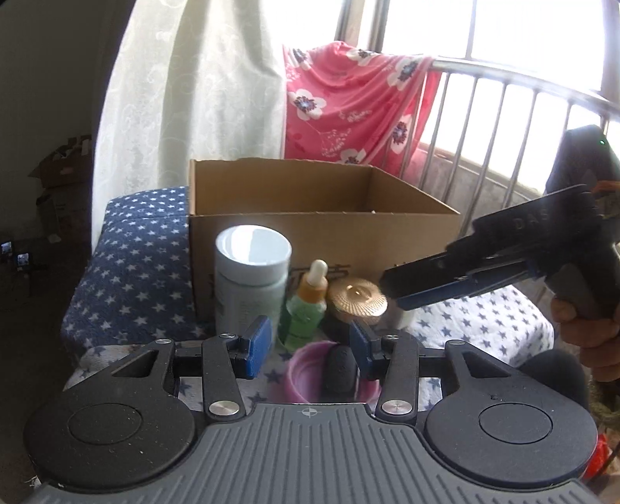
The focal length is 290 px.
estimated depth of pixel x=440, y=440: 4.6 centimeters
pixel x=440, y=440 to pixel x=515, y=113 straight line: 115.5 centimeters
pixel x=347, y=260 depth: 29.9 centimeters
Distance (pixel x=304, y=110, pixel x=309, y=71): 28.9 centimeters
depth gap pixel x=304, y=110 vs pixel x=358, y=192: 88.6 centimeters
